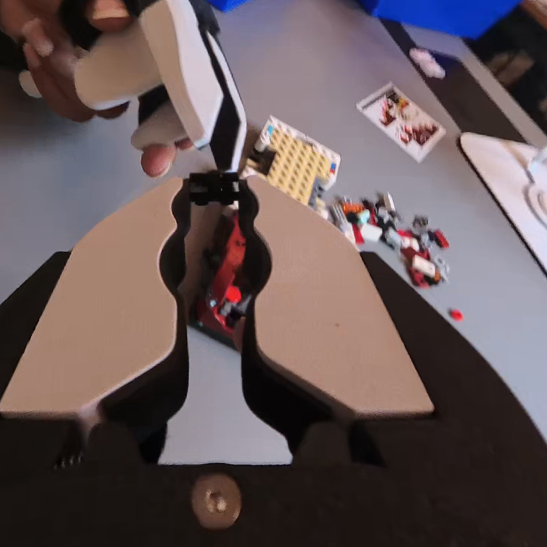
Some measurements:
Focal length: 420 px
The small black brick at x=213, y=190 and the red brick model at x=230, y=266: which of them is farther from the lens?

The red brick model

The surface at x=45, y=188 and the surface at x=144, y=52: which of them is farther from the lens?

The surface at x=45, y=188

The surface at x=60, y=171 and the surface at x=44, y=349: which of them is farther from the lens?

The surface at x=60, y=171

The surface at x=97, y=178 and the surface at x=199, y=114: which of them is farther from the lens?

The surface at x=97, y=178

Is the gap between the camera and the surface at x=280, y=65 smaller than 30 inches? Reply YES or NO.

YES

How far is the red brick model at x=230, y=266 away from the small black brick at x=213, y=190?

3.0 inches

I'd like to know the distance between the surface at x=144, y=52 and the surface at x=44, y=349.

5.0 inches

